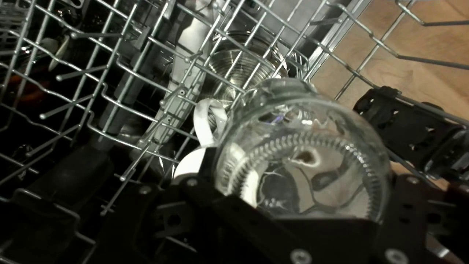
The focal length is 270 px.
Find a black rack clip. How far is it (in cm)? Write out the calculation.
Location: (424, 138)
Endpoints: (402, 158), (428, 111)
Size in the image = sqrt((428 - 402)^2 + (158 - 111)^2) = 54 px
Actual size ≈ 4.7 cm
Distance from the camera = focal length * actual size / size in the image = 270 * 4.7 / 54 = 23.5 cm
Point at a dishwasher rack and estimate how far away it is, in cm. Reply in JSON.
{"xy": [127, 28], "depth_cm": 29.6}
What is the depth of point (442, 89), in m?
0.92
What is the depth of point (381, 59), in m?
0.89
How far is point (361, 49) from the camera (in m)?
0.89
